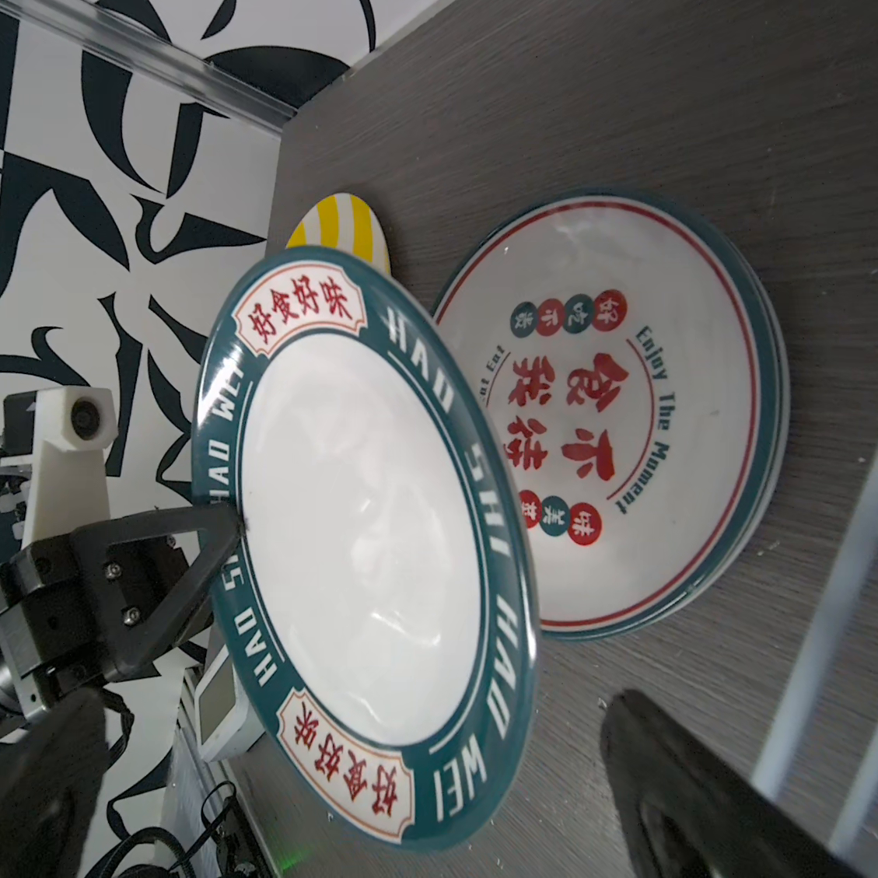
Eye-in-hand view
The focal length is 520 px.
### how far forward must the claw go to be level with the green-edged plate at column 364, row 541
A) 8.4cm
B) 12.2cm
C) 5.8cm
A

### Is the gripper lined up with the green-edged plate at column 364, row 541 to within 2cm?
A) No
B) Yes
A

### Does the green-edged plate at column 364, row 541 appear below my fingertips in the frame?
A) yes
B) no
B

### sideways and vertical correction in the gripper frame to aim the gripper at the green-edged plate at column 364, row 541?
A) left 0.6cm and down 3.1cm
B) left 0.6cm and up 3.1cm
A

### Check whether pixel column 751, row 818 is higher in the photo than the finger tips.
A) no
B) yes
A

